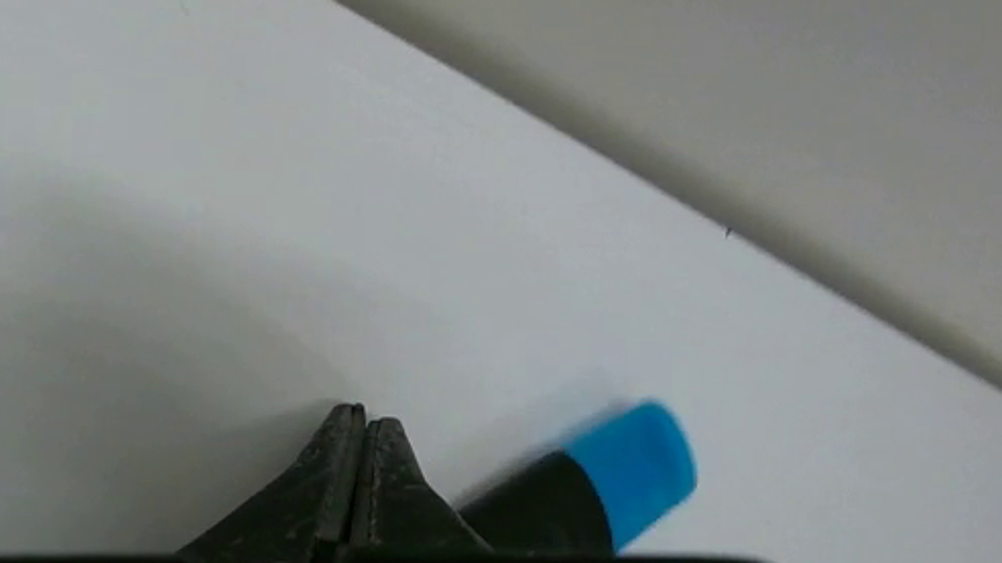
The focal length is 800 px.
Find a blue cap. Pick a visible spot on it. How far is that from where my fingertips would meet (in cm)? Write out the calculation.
Where the fingertips would meet: pixel (363, 430), depth ≈ 14.9 cm
Blue cap: pixel (637, 464), depth ≈ 17.1 cm
Ahead = object depth - fingertip depth = 17.1 - 14.9 = 2.2 cm
Right of the fingertips ≈ 5.8 cm
Down from the fingertips ≈ 1.0 cm
Distance = sqrt(ahead^2 + right^2 + down^2) = sqrt(2.2^2 + 5.8^2 + 1.0^2) = 6.3 cm
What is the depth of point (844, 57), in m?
0.167
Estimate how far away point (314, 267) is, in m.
0.152
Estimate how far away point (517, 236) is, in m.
0.183
